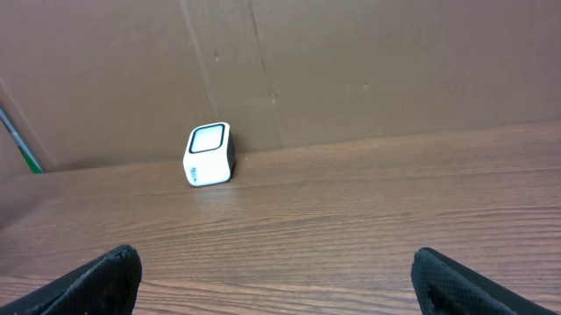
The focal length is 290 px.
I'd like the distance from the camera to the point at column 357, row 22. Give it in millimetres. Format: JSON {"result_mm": 515}
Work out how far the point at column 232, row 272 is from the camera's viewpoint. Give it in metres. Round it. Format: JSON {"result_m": 0.34}
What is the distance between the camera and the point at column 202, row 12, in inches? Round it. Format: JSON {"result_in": 22}
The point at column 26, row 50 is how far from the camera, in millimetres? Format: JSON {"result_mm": 711}
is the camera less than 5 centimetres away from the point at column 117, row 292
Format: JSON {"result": false}
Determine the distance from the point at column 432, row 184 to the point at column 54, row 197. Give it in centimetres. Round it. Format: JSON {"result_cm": 82}
